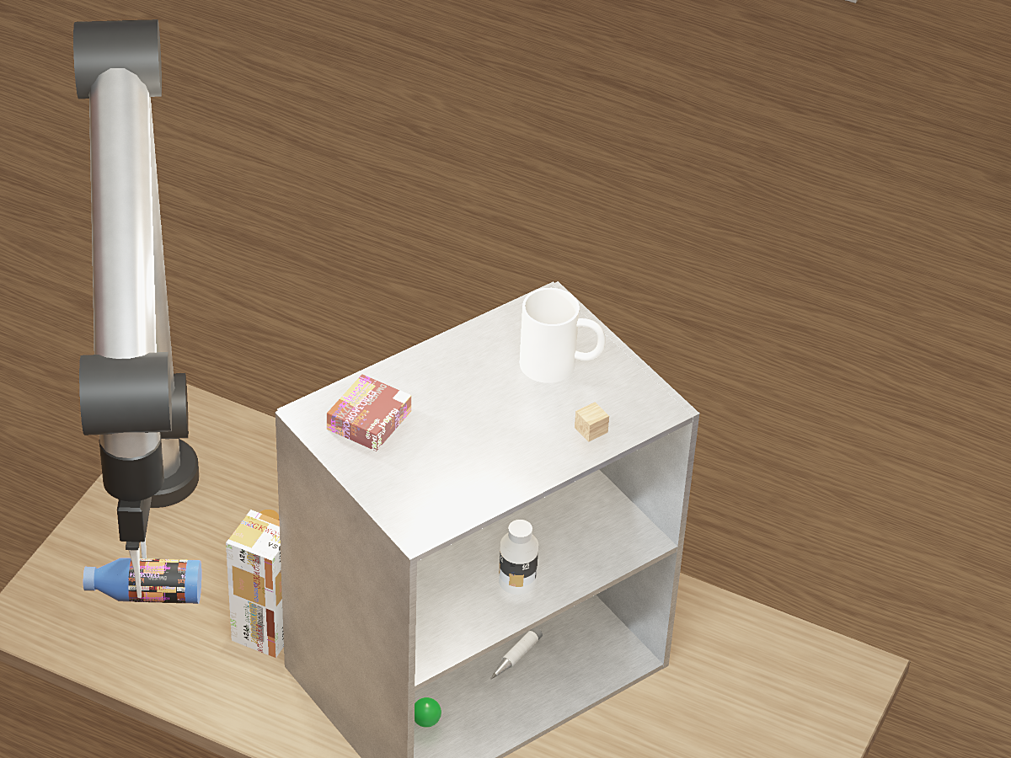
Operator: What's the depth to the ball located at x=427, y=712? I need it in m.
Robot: Approximately 3.45 m.
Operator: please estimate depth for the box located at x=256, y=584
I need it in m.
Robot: It's roughly 3.48 m from the lens.
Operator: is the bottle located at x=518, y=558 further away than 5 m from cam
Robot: no
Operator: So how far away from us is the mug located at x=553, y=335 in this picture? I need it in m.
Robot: Estimated at 3.21 m.
